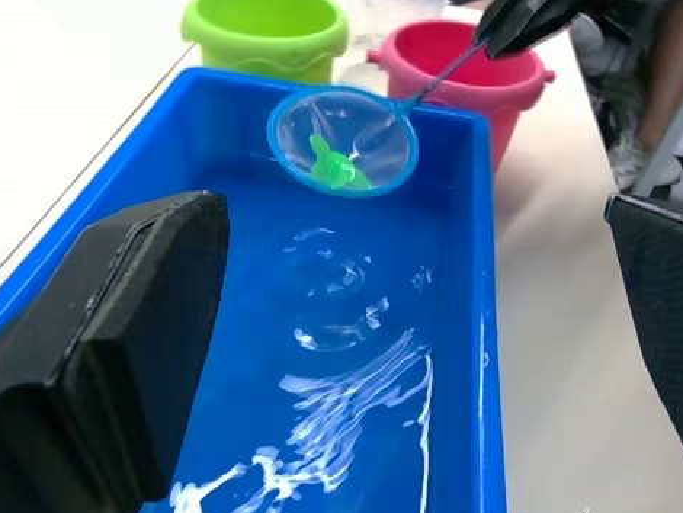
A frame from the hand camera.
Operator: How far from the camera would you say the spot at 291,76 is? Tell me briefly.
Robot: About 36.0 centimeters from the camera.
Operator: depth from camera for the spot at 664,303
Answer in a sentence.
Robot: That's 7.7 centimeters.
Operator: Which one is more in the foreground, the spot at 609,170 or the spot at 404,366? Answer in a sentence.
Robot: The nearer one is the spot at 404,366.
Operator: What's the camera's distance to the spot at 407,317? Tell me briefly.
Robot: Around 29.2 centimeters.
